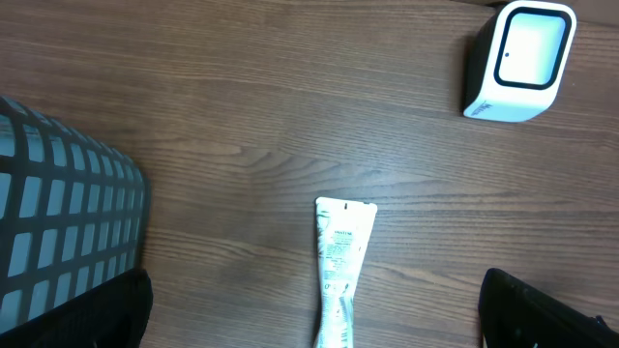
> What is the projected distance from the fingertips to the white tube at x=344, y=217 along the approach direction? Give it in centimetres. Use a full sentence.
Ignoring sideways offset, the white tube at x=344, y=217 is ahead of the fingertips along the approach axis by 25.9 cm.
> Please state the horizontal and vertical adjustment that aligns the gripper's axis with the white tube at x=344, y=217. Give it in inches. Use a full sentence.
To line the gripper up with the white tube at x=344, y=217 in its own frame, it should move 1.6 in to the right and 5.8 in down.
